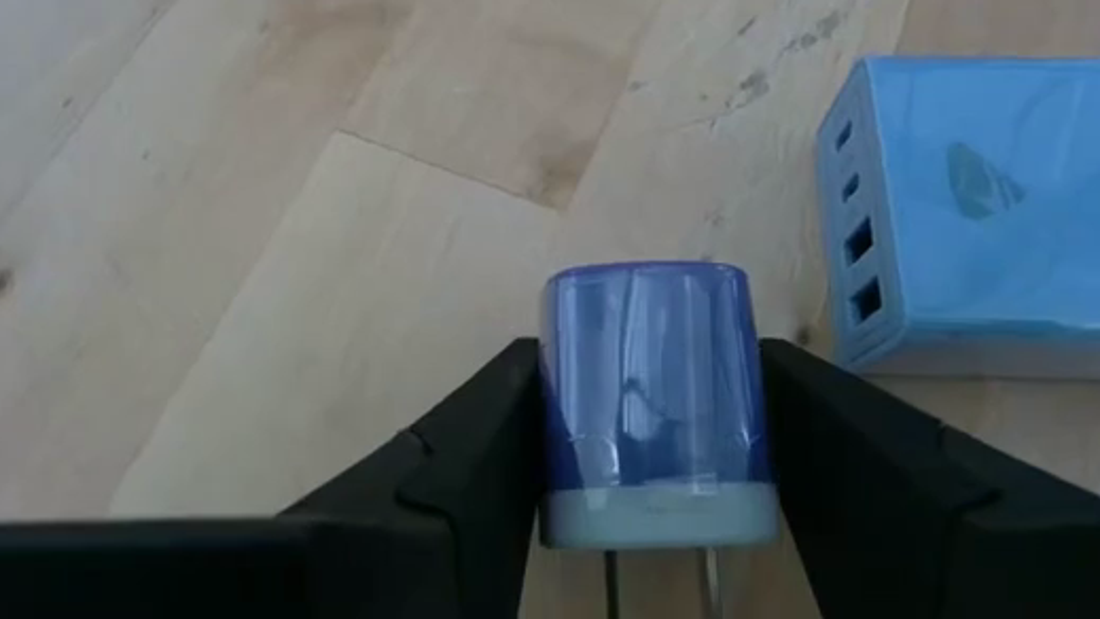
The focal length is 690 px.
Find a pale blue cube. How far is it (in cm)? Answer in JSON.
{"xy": [1041, 215], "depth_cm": 8.7}
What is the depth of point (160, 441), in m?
0.094
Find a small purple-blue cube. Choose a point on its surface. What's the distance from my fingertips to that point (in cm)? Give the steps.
Where the fingertips would meet: pixel (645, 364), depth: about 11.0 cm
Small purple-blue cube: pixel (655, 399), depth: about 7.8 cm
Forward = object depth - fingertip depth = 7.8 - 11.0 = -3.2 cm
Right of the fingertips: about -0.2 cm
Down from the fingertips: about -0.1 cm
Total distance = sqrt(forward^2 + right^2 + down^2) = sqrt((-3.2)^2 + (-0.2)^2 + (-0.1)^2) = 3.2 cm
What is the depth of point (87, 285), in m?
0.099
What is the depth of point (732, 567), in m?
0.092
